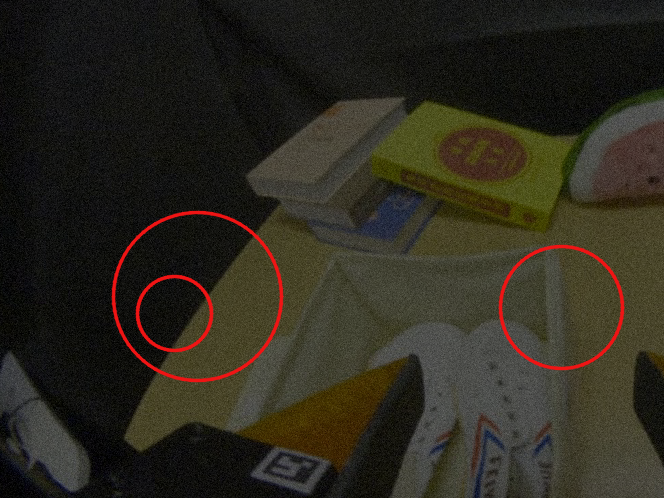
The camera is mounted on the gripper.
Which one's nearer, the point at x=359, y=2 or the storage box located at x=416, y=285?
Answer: the storage box located at x=416, y=285
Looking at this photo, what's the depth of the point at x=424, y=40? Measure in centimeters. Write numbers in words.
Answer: seventy-four centimetres
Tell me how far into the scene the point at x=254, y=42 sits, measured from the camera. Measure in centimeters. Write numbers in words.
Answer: ninety-four centimetres
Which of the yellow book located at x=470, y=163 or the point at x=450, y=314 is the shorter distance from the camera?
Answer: the point at x=450, y=314
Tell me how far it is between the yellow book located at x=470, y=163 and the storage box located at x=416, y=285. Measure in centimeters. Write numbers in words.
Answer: twenty-seven centimetres
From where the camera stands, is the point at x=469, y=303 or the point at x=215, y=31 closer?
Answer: the point at x=469, y=303
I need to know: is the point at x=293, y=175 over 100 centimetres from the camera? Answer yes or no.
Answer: no
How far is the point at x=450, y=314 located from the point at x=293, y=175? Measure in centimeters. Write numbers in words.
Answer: thirty-six centimetres
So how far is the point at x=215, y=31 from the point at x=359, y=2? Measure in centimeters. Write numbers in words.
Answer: forty-one centimetres
